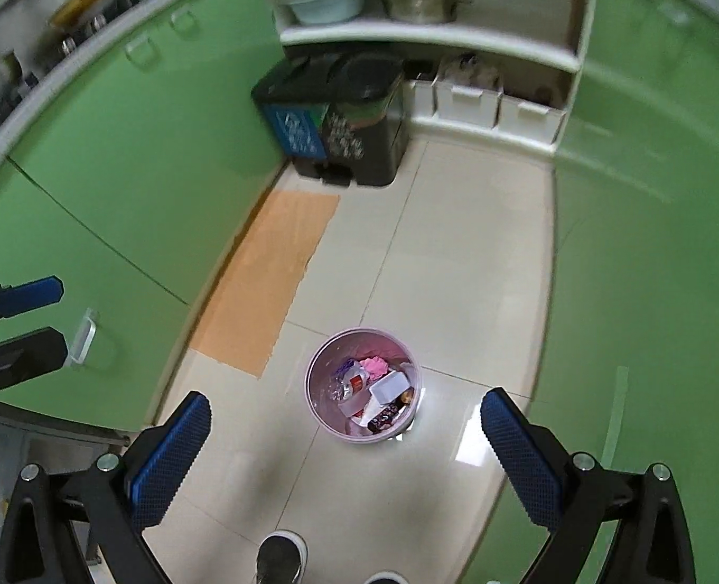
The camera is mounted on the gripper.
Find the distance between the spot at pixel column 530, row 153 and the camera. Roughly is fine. 93 centimetres
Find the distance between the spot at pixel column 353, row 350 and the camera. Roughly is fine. 68 centimetres
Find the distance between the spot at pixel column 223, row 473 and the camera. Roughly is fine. 71 centimetres
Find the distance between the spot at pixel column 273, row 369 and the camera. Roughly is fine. 81 centimetres
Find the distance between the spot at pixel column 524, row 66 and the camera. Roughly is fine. 86 centimetres
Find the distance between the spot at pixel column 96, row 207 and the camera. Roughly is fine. 49 centimetres
